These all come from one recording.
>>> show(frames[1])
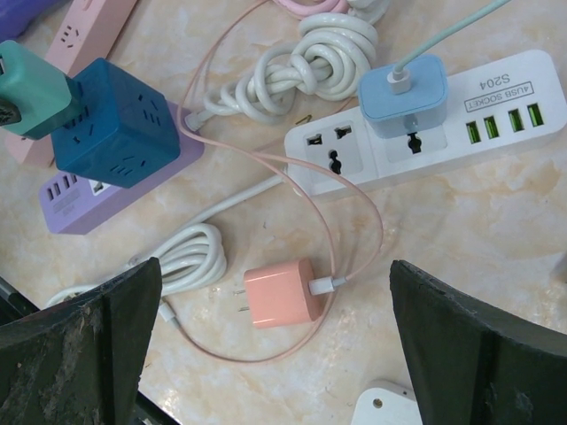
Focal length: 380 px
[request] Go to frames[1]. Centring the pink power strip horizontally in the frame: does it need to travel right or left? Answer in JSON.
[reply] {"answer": "right"}
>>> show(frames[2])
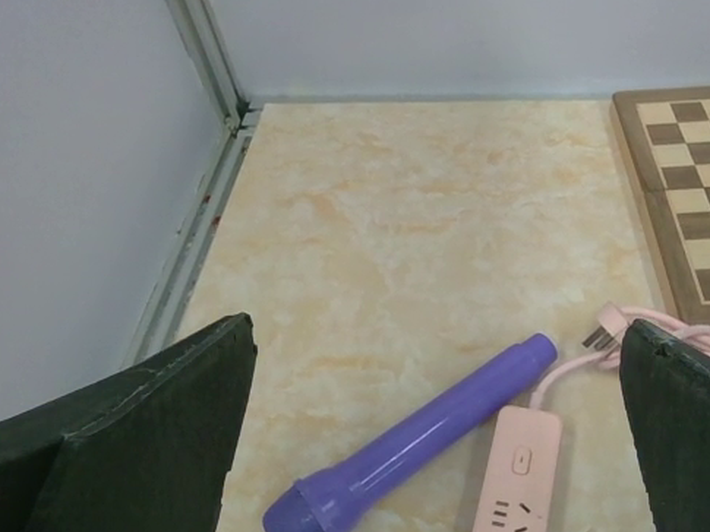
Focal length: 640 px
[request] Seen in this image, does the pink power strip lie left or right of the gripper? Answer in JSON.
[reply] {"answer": "right"}
